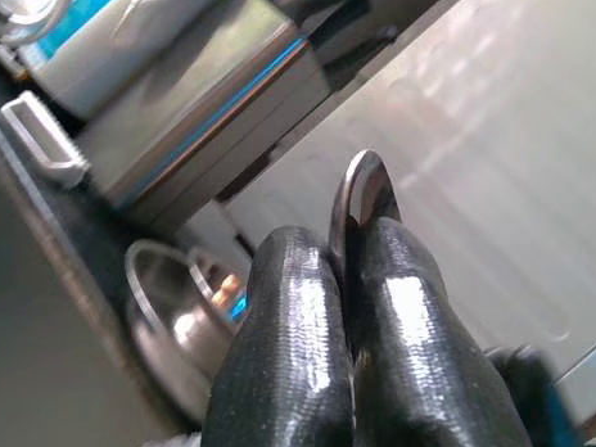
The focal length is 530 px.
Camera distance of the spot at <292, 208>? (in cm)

70.0

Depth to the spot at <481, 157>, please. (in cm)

67.5

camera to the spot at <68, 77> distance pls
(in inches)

17.3

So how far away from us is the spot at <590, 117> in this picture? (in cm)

66.9

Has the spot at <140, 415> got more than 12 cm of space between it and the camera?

Yes

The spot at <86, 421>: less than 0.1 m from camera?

No

